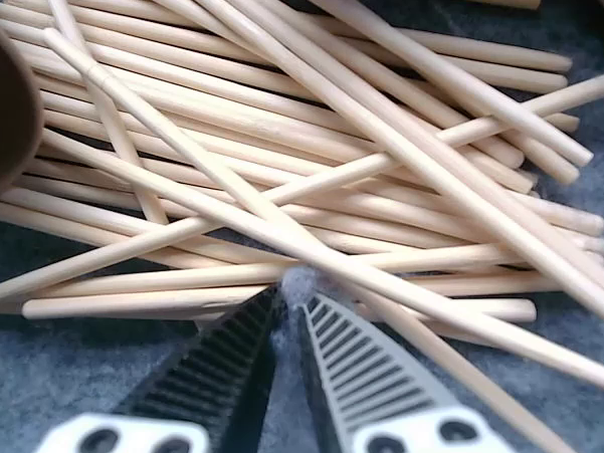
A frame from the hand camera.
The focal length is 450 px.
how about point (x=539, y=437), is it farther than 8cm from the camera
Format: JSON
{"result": true}

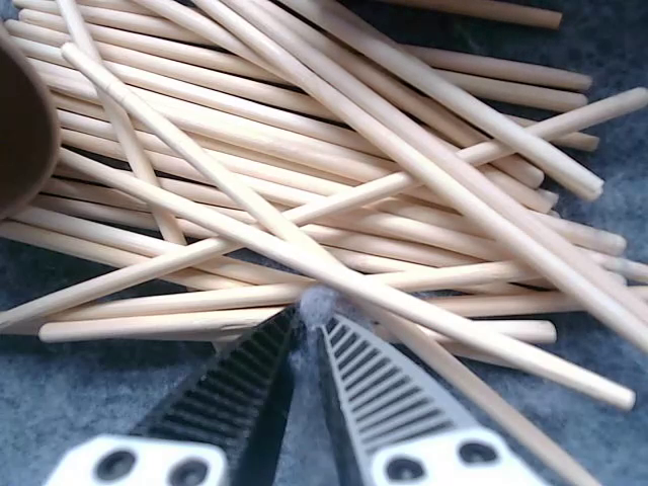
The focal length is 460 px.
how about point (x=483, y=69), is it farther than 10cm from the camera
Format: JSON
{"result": true}

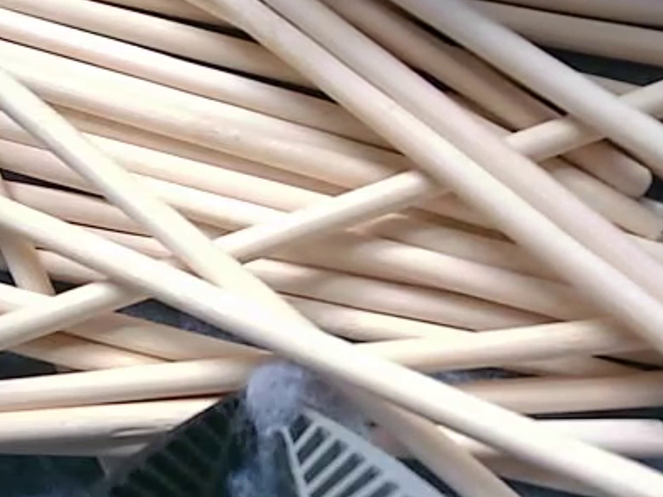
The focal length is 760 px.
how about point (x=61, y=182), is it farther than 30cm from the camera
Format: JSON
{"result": false}

